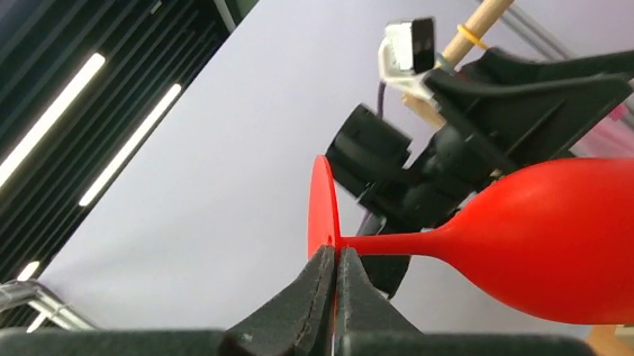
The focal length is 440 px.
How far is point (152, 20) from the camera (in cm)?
252.6
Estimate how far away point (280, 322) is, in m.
0.08
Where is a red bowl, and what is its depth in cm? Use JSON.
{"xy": [596, 238], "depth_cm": 13.0}
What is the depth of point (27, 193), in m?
2.49
